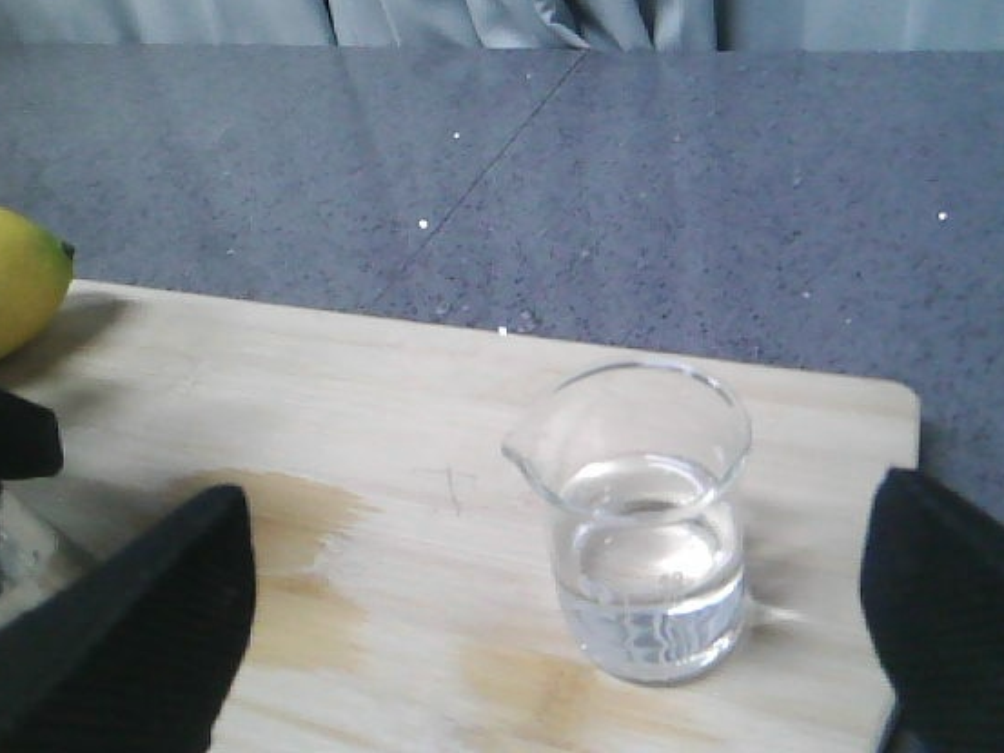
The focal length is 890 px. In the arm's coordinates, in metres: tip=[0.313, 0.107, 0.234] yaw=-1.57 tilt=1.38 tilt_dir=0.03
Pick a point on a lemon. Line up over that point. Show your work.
Lemon: at (26, 264)
Spot straight below the gripper: below the image
Error right in the image ≈ -0.202 m
Error up in the image ≈ 0.202 m
Image right, in the arm's axes = (cos(yaw), sin(yaw)) = (cos(-1.57), sin(-1.57)) = (0.001, -1.000)
Image up, in the arm's axes = (-sin(yaw), cos(yaw)) = (1.000, 0.001)
Move = error right × image right + error up × image up = -0.202 × (0.001, -1.000) + 0.202 × (1.000, 0.001) = (0.202, 0.202) m
Goal = tip + move = (0.313, 0.107) + (0.202, 0.202) = (0.515, 0.309) m
Distance to move = √(0.202² + 0.202²) = 0.286 m
Lined up already (within 0.02 m)? 0.286 ≥ 0.02, so no
